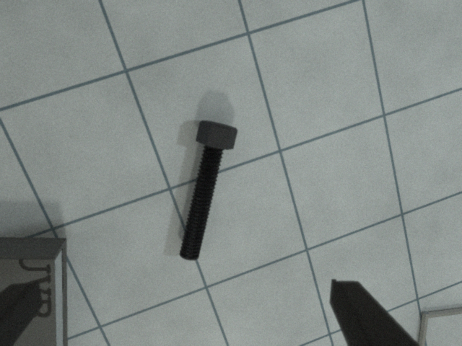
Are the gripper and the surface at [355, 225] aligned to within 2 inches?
No.

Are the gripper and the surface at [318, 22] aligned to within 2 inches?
No.

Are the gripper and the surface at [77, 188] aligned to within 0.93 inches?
No.

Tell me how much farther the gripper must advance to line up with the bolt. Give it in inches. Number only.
3.2

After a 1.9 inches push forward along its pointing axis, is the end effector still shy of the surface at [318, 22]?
Yes.

